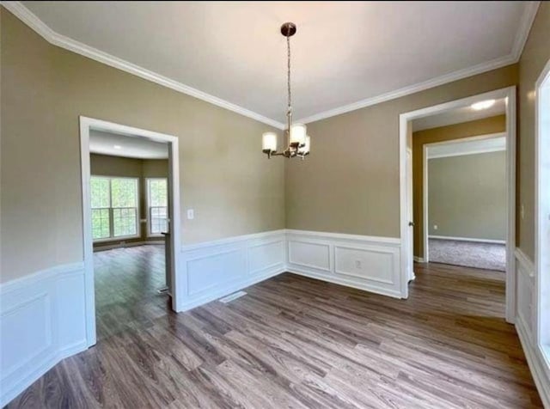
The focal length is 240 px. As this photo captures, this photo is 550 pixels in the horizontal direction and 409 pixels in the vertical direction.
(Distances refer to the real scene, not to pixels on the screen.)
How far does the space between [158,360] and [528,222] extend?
333 cm

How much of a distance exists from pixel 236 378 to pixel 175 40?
2777 mm

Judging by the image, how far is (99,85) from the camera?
226 centimetres

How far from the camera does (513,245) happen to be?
2432 mm

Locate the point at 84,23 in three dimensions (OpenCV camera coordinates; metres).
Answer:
(-1.45, -1.38, 1.81)

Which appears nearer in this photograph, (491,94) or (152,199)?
(491,94)

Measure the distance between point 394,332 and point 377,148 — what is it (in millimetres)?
2288

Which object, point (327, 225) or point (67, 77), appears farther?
point (327, 225)

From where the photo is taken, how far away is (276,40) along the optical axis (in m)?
2.04

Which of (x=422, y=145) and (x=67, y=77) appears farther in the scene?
(x=422, y=145)

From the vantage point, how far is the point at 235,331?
2.47 metres

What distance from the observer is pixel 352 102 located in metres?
3.44

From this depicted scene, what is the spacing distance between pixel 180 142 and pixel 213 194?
79cm

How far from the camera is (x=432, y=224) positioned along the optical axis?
7.80m

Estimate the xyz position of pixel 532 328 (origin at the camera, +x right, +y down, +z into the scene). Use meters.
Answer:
(2.00, 0.97, 1.85)

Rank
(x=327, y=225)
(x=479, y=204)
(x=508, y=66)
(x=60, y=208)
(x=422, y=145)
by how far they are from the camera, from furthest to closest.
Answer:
1. (x=479, y=204)
2. (x=422, y=145)
3. (x=327, y=225)
4. (x=508, y=66)
5. (x=60, y=208)

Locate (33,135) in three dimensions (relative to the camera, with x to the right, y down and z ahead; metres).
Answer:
(-1.86, -0.53, 1.84)

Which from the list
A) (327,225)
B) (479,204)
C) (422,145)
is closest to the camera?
(327,225)

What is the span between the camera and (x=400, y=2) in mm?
1225

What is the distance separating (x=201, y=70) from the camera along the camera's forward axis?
8.26 ft

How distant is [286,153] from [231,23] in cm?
108

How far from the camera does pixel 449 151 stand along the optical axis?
728 cm

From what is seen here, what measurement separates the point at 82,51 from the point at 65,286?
2080 mm
